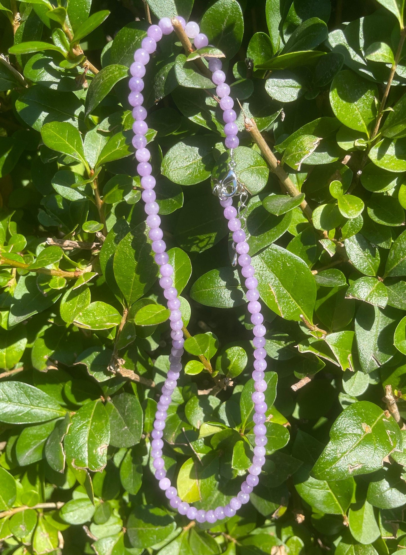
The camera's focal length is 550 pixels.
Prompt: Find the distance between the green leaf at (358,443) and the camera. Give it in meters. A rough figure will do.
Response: 0.24 meters

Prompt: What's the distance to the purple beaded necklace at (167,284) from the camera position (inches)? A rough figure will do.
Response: 10 inches

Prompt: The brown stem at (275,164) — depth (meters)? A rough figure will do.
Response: 0.23 meters

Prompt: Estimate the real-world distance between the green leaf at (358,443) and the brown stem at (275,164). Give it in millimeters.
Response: 127 millimeters

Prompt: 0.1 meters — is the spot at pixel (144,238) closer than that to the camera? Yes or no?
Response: no

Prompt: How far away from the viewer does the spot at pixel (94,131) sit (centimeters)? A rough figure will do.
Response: 24 centimeters

